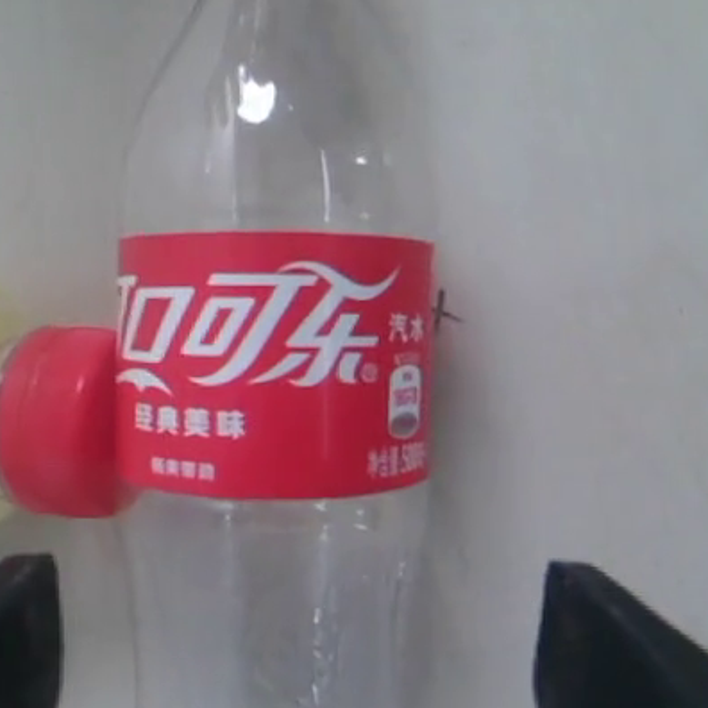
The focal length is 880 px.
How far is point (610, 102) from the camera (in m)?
0.18
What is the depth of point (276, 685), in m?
0.21
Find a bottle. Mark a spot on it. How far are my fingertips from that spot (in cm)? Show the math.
Where the fingertips would meet: pixel (311, 624), depth ~ 12.0 cm
Bottle: pixel (276, 249), depth ~ 13.9 cm
Ahead = object depth - fingertip depth = 13.9 - 12.0 = 1.9 cm
Right of the fingertips ~ -0.5 cm
Down from the fingertips ~ -5.4 cm
Straight-line distance = sqrt(ahead**2 + right**2 + down**2) = sqrt(1.9**2 + (-0.5)**2 + (-5.4)**2) = 5.7 cm
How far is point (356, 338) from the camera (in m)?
0.14
